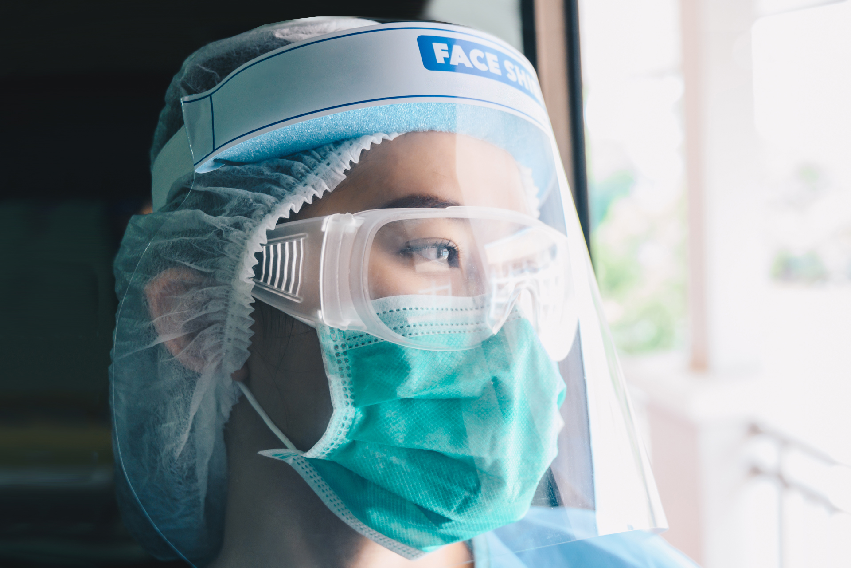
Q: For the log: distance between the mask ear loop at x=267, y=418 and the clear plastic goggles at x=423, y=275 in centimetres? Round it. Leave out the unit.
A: 10
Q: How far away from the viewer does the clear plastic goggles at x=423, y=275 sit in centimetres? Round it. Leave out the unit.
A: 27
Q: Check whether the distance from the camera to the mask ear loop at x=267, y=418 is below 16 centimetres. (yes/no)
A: No
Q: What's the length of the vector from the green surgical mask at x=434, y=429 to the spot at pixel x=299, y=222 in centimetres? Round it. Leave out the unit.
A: 11
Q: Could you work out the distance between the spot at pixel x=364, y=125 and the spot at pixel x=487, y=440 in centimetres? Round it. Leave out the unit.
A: 15
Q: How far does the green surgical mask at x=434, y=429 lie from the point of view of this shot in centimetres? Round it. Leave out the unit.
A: 27
